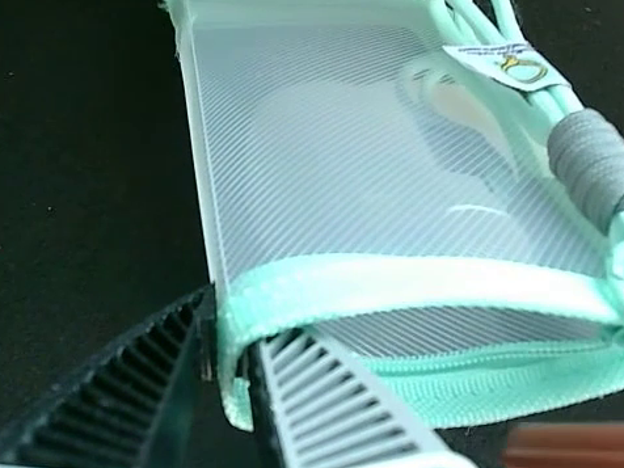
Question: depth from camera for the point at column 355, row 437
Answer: Around 9.0 centimeters

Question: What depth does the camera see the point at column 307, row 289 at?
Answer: Around 11.9 centimeters

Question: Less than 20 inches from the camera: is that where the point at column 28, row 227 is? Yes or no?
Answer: Yes

